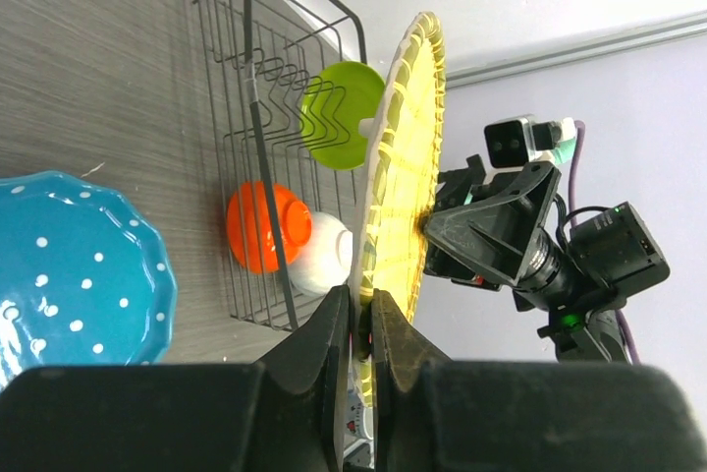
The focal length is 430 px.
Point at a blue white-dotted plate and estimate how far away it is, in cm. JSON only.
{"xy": [62, 282], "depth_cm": 32.1}
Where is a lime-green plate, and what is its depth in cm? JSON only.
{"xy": [342, 95], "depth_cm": 60.3}
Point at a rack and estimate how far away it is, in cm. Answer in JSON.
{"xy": [270, 53], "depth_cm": 60.0}
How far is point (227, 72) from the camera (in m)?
0.52
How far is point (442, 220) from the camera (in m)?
0.27
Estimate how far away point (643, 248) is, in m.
0.33
